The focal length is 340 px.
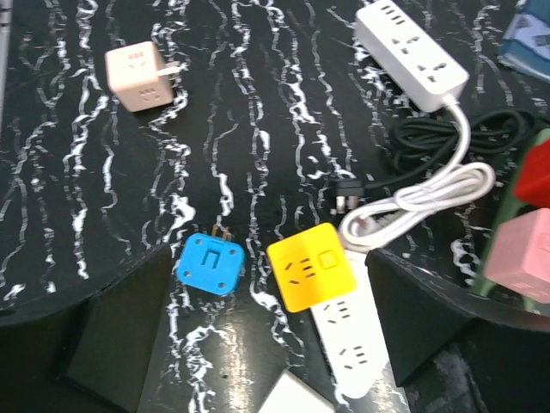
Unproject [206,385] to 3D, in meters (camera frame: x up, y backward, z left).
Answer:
(-0.177, -0.335, 0.070)

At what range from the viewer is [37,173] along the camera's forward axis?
1.365 feet

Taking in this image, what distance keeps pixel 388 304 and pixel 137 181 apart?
35.6 cm

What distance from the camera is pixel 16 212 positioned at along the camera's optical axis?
1.322 feet

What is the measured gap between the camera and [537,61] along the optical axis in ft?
1.346

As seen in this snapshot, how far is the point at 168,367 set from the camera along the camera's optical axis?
0.342 metres

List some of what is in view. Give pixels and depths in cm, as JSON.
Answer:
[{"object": "yellow adapter", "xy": [311, 267], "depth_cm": 27.2}, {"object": "blue plug", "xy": [210, 262], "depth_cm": 35.3}, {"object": "white power strip", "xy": [347, 354], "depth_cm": 30.4}]

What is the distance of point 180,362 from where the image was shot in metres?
0.343

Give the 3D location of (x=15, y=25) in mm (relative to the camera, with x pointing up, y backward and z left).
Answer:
(270, -489, 382)

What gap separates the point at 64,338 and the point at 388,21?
1.501 feet

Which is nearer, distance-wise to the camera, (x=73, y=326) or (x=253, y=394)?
(x=73, y=326)

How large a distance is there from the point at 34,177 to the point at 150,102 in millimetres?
173

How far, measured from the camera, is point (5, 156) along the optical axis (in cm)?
42.6

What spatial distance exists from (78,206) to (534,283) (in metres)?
0.471

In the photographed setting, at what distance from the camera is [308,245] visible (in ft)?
0.904

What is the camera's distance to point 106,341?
90 millimetres

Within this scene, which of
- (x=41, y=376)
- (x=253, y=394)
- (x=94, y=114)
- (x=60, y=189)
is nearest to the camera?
(x=41, y=376)

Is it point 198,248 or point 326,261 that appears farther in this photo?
point 198,248
